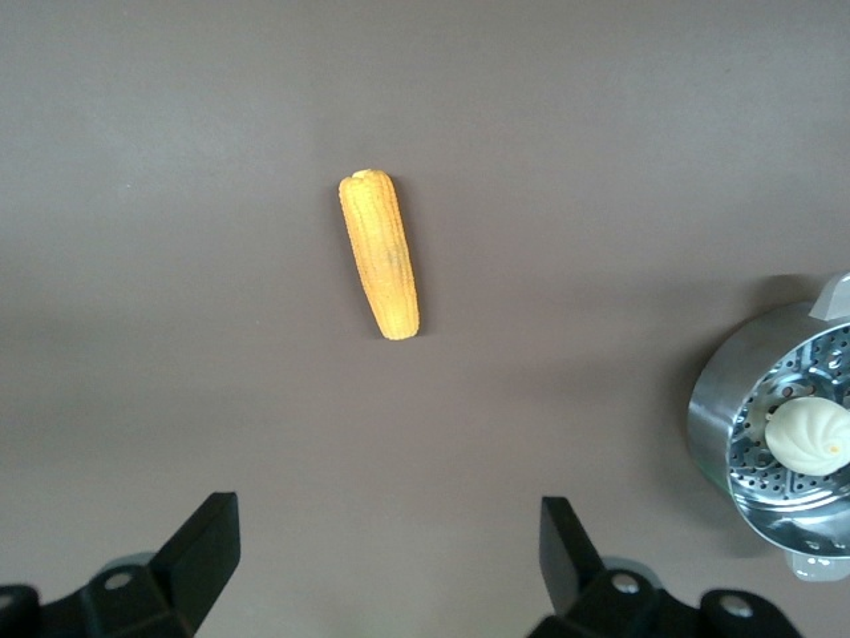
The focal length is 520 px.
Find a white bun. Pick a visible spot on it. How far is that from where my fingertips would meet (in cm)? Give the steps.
Where the fingertips would meet: at (394, 508), depth ~ 16.4 cm
White bun: at (808, 432), depth ~ 49.4 cm
Forward = object depth - fingertip depth = 49.4 - 16.4 = 33.0 cm
Right of the fingertips ~ 38.0 cm
Down from the fingertips ~ 4.9 cm
Distance = sqrt(forward**2 + right**2 + down**2) = sqrt(33.0**2 + 38.0**2 + 4.9**2) = 50.6 cm
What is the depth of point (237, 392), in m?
0.532
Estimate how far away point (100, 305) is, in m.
0.509
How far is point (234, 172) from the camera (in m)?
0.477
